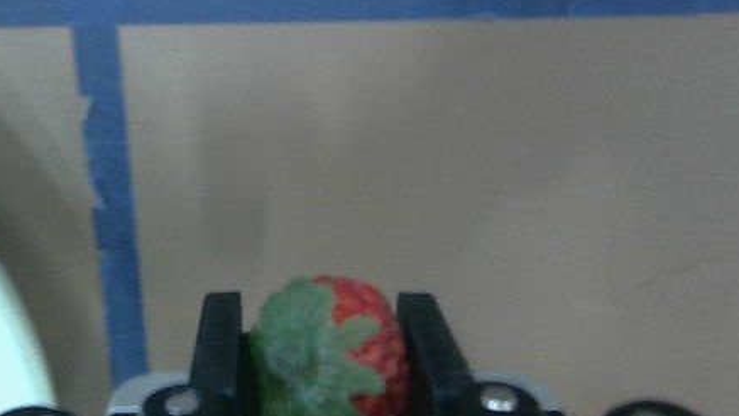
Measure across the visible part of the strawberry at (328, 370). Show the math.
Real size ≈ 2.6 cm
Endpoints: (252, 369), (407, 372)
Size in pixels = sqrt((407 - 252)^2 + (372 - 369)^2) = 155 px
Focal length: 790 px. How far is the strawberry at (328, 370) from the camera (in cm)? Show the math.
Distance from the camera = focal length * real size / size in pixels = 790 * 2.6 / 155 = 13.3 cm
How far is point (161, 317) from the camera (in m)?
0.186
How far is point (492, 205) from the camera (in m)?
0.173
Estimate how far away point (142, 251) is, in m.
0.180
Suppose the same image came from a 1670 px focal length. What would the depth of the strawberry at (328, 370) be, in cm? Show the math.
Distance from the camera = focal length * real size / size in pixels = 1670 * 2.6 / 155 = 28.0 cm
